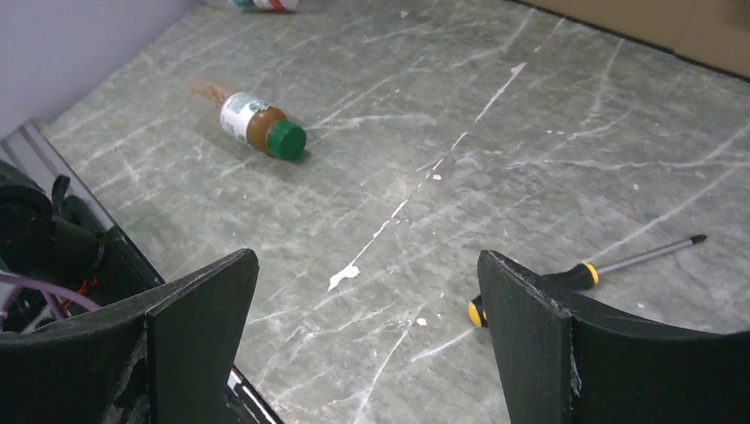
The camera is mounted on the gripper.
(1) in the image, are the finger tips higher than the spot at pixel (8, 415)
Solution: yes
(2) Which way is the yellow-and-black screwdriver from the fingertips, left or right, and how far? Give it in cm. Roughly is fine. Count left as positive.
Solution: -16
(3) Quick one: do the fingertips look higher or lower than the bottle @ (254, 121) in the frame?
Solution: lower
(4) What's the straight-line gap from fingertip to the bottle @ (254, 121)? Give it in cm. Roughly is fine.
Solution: 30
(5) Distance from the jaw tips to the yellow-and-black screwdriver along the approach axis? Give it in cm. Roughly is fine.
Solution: 7
